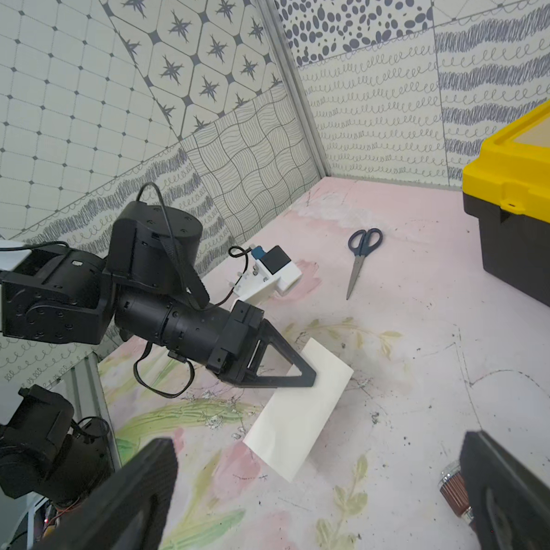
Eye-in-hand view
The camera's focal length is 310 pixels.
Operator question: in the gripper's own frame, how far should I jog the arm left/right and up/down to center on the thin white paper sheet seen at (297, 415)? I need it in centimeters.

You'd move 2.0 centimeters left and 17.4 centimeters down.

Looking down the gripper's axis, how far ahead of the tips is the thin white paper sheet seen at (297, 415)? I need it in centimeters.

About 16.1 centimeters, forward only.

